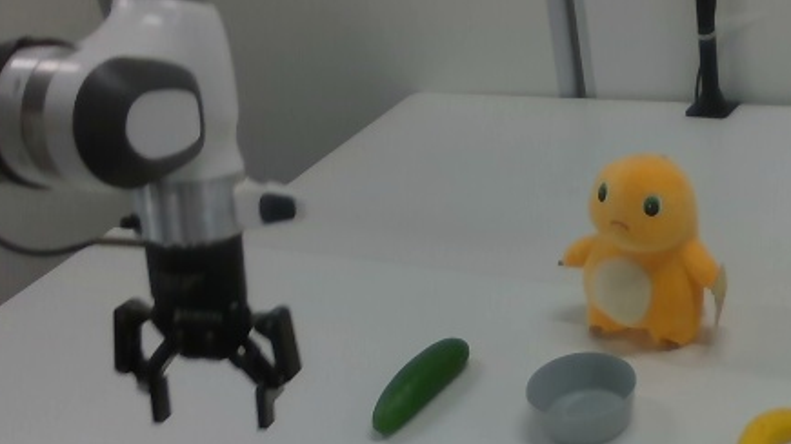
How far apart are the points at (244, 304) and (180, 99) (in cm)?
19.2
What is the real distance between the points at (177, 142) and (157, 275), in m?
0.136
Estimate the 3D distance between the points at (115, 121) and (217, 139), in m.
0.114
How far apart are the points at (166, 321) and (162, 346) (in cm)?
2.1
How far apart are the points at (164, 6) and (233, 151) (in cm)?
12.0
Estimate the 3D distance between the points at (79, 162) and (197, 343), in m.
0.213
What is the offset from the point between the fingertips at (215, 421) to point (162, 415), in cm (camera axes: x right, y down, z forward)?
-4.4, -0.5, -0.3
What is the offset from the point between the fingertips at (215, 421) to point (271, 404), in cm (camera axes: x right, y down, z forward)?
5.4, -1.5, -2.1
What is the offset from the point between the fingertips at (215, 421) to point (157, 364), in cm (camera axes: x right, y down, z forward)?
-4.1, -4.9, -2.6
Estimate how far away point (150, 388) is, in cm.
93.8
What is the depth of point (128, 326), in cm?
91.4
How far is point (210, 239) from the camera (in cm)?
86.9
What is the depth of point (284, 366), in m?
0.907
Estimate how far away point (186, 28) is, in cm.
80.0
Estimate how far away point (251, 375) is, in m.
0.914
